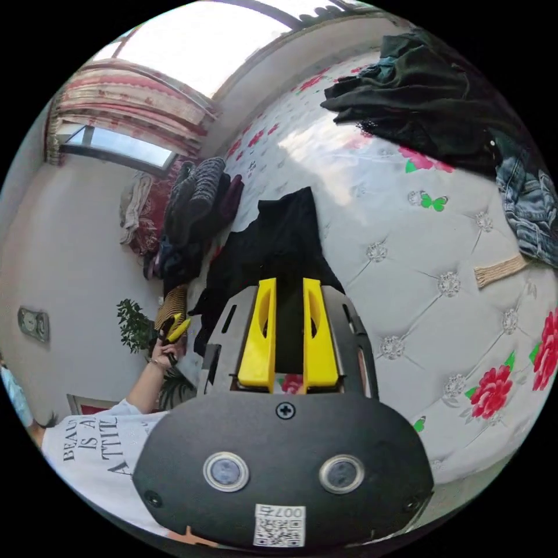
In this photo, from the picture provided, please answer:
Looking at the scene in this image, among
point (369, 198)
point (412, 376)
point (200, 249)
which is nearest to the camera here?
point (412, 376)

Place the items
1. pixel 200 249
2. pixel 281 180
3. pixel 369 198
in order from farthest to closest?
pixel 200 249, pixel 281 180, pixel 369 198

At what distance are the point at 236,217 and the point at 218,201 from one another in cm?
12.7

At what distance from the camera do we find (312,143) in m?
0.514

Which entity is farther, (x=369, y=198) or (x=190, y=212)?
(x=190, y=212)

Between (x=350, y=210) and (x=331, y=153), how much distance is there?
274 mm

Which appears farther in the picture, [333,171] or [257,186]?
[257,186]

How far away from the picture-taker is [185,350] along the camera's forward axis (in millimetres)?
1034

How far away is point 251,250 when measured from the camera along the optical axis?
61.9cm

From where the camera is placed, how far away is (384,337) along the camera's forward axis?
0.260 m

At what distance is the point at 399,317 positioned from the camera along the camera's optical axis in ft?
0.821

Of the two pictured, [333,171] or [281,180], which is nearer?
[333,171]

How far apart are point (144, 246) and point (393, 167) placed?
2278mm

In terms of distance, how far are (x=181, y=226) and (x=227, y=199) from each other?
0.946ft

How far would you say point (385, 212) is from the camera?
297 mm

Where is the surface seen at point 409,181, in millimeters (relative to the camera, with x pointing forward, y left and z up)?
(258, -300, 237)

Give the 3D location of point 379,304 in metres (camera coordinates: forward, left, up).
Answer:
(0.279, -0.194, -0.040)

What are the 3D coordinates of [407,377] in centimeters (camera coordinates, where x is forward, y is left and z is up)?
(21.1, -22.9, -16.7)

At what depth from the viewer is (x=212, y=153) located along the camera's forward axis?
1666mm

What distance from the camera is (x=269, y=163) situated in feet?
2.323

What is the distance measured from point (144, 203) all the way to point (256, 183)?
162.1 centimetres

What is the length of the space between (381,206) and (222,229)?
2.756 feet

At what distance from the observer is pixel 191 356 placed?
3.034 ft
